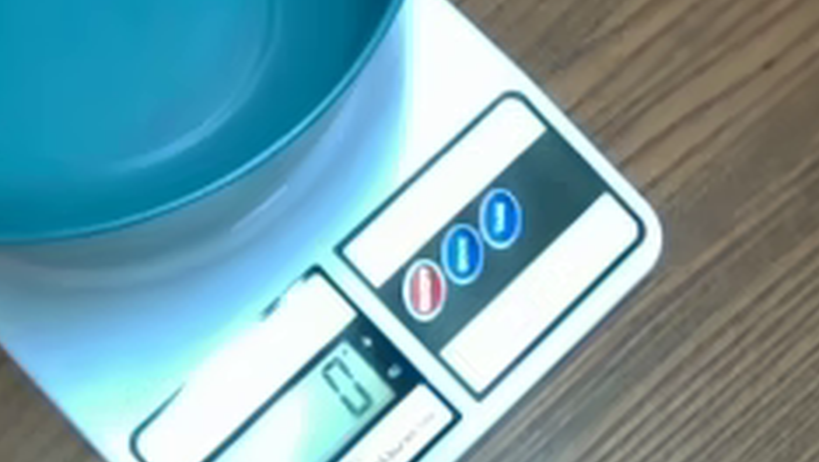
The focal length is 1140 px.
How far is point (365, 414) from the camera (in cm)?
29.7
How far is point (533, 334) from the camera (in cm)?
30.5
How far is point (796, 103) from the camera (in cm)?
33.8
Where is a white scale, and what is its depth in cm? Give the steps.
Pixel: (278, 365)
Endpoints: (92, 441), (502, 54)
Span in pixels = sqrt((502 - 92)**2 + (441 - 54)**2) = 564 px
True span ~ 15.1 cm
Depth = focal length * true span / span in pixels = 1140 * 15.1 / 564 = 30.5 cm
